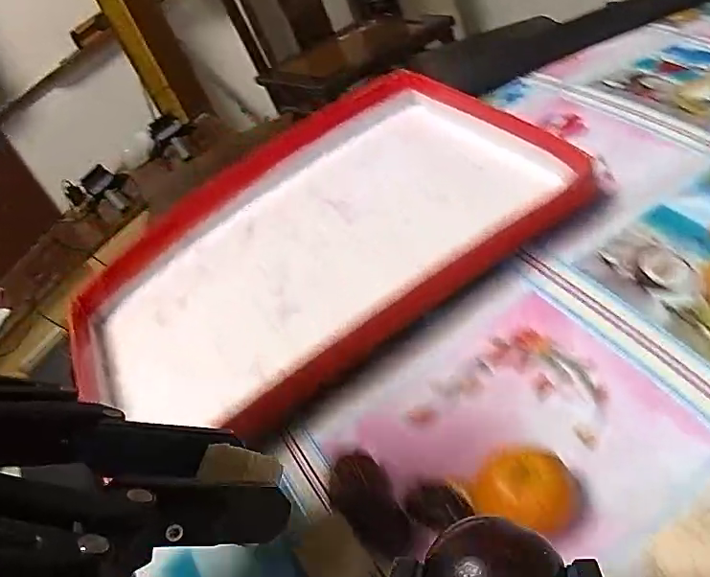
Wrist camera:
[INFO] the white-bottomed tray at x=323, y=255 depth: 0.361 meters
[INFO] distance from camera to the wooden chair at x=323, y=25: 1.683 meters
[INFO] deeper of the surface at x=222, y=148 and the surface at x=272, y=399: the surface at x=222, y=148
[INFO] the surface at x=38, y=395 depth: 0.184 meters
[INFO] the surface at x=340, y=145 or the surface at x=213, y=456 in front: the surface at x=213, y=456
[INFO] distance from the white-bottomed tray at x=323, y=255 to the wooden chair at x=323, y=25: 1.542 meters
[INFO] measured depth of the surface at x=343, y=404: 0.274 meters
